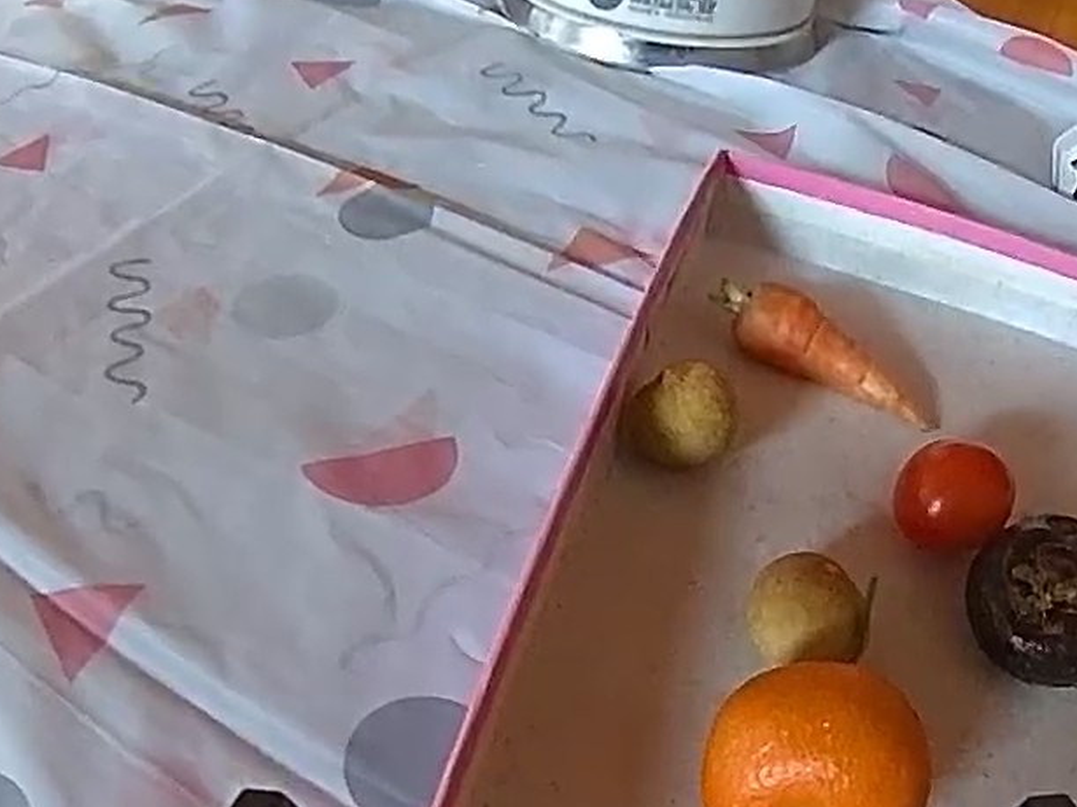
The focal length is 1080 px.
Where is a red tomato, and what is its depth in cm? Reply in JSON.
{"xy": [955, 494], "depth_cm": 24.3}
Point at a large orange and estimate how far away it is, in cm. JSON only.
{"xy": [815, 771], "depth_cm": 17.2}
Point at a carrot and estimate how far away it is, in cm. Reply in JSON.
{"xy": [820, 349], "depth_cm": 28.6}
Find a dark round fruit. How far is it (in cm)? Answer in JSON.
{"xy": [1056, 599], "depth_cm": 22.5}
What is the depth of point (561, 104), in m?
0.393
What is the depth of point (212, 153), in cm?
34.1
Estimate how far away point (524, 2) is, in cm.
45.1
